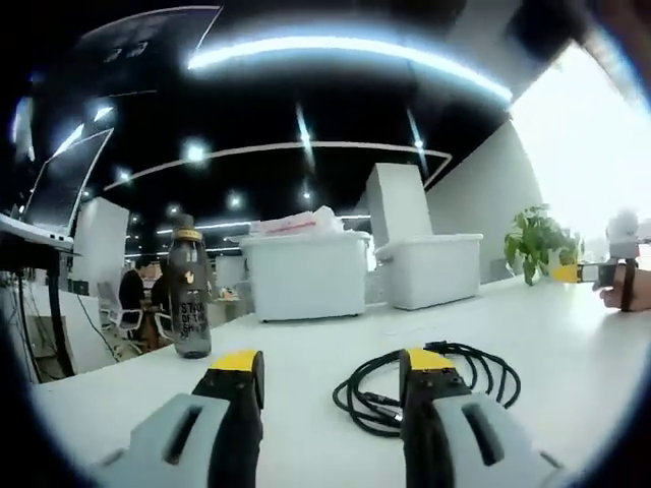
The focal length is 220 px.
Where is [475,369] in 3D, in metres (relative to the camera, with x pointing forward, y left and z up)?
(0.162, -0.150, -0.129)

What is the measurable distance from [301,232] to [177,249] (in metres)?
0.45

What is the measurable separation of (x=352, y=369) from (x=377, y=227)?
3.14m

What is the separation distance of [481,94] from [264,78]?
2.66 m

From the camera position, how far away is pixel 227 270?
20.592 ft

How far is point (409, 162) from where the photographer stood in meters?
3.53

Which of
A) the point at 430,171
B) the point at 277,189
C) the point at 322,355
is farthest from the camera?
the point at 277,189

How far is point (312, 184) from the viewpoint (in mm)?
4184

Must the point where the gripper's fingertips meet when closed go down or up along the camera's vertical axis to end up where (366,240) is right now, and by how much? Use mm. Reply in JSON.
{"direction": "up", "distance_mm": 75}

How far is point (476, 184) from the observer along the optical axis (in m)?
2.74

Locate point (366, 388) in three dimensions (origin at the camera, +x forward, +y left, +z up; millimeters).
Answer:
(190, -36, -150)

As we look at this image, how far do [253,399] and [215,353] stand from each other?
32.6 cm

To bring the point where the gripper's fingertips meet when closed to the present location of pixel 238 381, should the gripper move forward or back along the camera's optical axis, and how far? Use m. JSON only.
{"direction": "back", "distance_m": 0.053}

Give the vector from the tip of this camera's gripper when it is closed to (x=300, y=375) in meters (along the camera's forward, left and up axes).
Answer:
(0.115, 0.039, -0.114)

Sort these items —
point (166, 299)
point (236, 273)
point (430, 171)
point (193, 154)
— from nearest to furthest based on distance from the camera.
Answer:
point (166, 299)
point (193, 154)
point (430, 171)
point (236, 273)

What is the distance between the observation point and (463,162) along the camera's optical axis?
298.0 cm

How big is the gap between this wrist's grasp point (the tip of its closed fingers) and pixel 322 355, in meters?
0.23

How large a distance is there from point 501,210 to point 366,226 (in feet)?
12.71

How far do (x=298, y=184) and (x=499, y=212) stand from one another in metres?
3.62

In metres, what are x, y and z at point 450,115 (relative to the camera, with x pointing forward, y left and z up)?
(2.240, -1.634, 1.846)

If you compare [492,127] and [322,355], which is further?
[492,127]

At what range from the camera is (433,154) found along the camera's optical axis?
2.98 meters

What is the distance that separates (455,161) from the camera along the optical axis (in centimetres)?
315.4

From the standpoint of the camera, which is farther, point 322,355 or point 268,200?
point 268,200

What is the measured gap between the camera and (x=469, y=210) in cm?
299.3

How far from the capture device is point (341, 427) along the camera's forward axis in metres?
0.12

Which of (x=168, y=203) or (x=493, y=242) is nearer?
(x=493, y=242)
